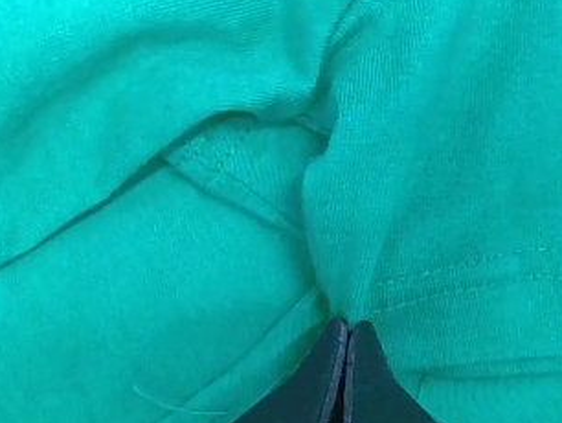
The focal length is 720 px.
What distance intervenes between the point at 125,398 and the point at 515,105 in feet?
0.34

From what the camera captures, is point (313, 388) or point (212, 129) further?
point (212, 129)

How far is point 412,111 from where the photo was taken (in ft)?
0.48

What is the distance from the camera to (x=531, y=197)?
0.15m

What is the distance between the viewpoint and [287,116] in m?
0.15

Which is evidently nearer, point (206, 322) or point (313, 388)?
point (313, 388)

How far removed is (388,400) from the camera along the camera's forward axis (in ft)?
0.32

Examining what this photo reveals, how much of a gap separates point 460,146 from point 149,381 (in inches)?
3.18

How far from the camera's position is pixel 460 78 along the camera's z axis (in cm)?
14.8

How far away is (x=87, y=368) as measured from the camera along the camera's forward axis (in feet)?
0.49

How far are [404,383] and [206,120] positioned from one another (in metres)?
0.07

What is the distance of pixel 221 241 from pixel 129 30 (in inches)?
1.73

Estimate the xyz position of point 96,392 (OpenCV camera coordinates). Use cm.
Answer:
(-3.7, 3.7, 14.9)

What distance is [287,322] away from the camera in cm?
15.1

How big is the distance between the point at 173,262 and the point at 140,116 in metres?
0.03

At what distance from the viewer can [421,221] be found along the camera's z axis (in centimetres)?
14.9

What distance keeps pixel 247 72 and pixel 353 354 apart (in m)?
0.06

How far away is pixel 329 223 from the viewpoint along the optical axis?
0.14 meters

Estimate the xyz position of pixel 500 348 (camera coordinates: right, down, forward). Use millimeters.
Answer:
(47, 29, 148)

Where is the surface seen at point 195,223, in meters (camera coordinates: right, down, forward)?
(-0.017, 0.003, 0.150)

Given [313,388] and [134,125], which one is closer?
[313,388]
